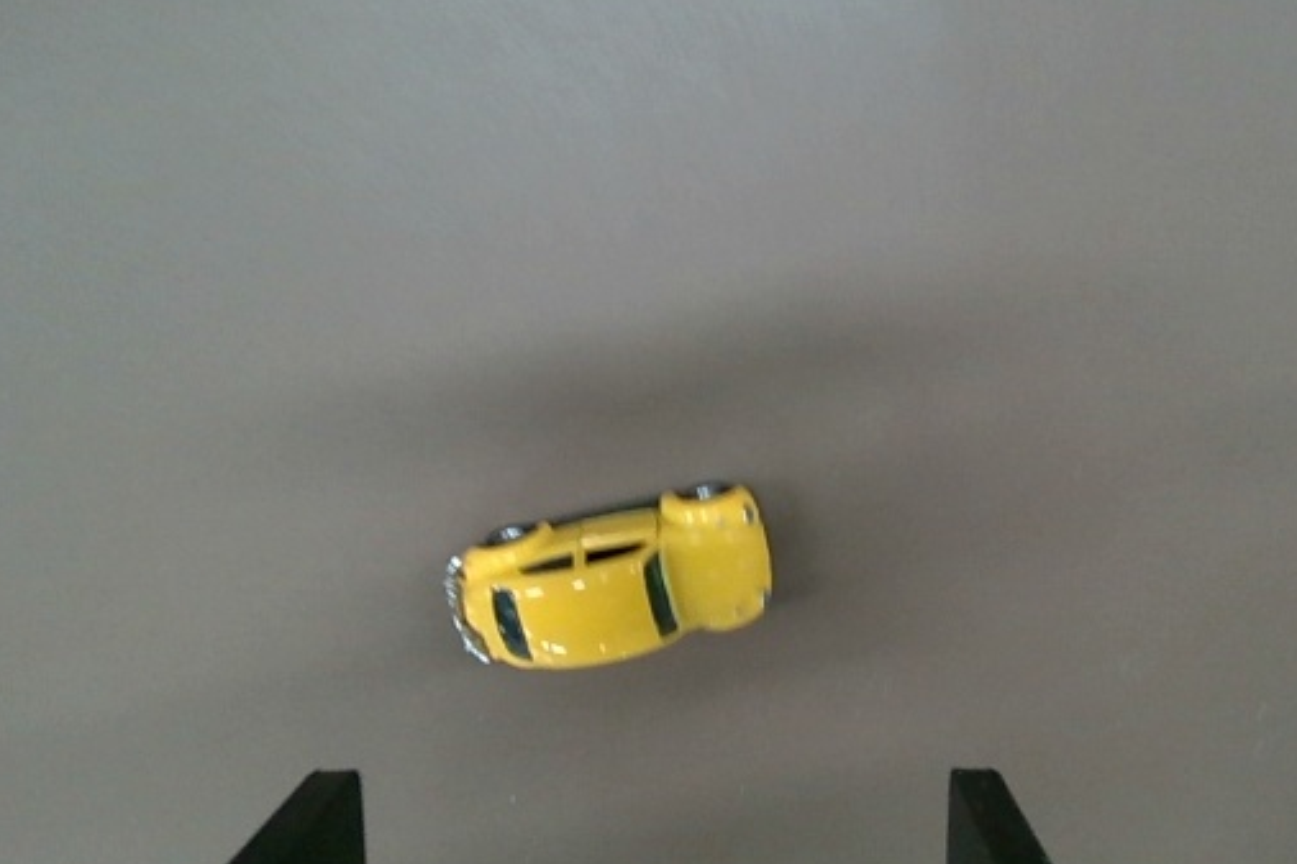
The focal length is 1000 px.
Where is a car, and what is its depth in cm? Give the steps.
Position in the image: (601, 585)
Edges: (454, 617), (767, 548)
Size in the image = sqrt((767 - 454)**2 + (617 - 548)**2) = 321 px
Actual size ~ 11.0 cm
Depth = focal length * actual size / size in the image = 1000 * 11.0 / 321 = 34.3 cm
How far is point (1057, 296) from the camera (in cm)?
33.3
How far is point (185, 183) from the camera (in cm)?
30.8
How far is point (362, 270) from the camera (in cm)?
31.8
